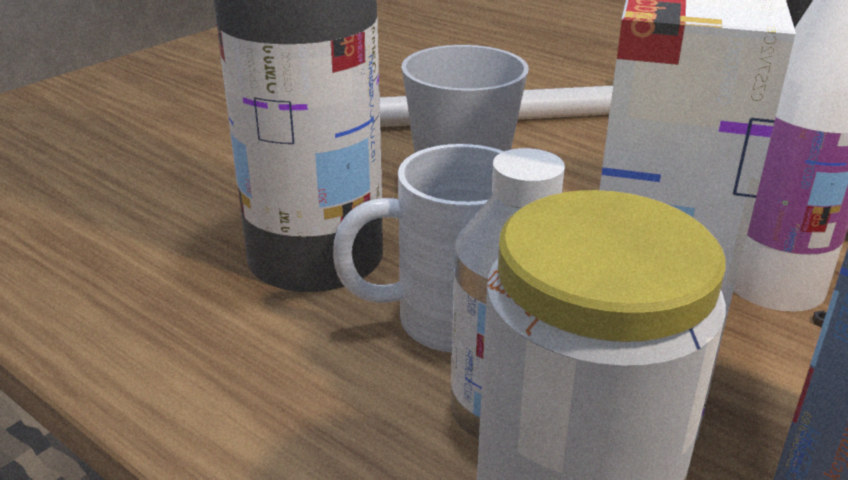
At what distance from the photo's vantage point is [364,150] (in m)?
0.483

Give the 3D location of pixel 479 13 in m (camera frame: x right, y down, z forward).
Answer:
(0.065, -0.264, 0.986)

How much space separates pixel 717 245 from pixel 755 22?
0.290 feet

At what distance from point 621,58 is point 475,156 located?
0.520ft

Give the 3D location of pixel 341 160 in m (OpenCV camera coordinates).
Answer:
(-0.046, -0.045, 0.473)

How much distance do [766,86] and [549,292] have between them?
0.410 feet

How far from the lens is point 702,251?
28.2 centimetres

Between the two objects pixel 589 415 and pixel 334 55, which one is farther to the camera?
pixel 334 55

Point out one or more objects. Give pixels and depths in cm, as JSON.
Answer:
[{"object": "jar", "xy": [598, 340], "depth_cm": 26.6}]

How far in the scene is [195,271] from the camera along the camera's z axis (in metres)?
0.531

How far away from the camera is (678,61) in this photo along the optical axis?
0.318 metres

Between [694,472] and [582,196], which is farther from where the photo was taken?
[694,472]

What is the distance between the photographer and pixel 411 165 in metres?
0.458

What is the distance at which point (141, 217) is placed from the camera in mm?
588

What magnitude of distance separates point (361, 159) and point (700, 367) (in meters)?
0.258

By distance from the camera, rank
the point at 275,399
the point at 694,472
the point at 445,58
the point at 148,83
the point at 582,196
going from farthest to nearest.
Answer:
the point at 148,83, the point at 445,58, the point at 275,399, the point at 694,472, the point at 582,196

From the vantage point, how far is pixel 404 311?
0.475 m

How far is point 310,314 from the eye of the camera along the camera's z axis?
494mm
